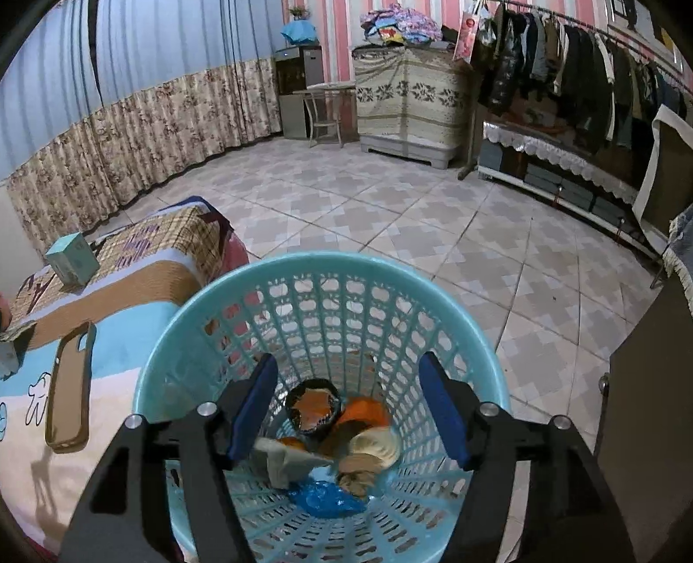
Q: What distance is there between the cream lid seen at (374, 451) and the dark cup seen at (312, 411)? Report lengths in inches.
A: About 3.5 in, straight-line.
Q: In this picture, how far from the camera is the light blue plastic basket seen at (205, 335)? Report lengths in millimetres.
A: That's 201 mm.
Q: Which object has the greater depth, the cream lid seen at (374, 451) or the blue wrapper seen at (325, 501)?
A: The cream lid is further.
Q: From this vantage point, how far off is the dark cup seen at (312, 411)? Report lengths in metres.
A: The camera is 0.292 m from the dark cup seen at (312, 411).
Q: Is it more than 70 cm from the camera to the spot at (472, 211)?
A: yes
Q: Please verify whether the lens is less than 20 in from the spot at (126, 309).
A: yes
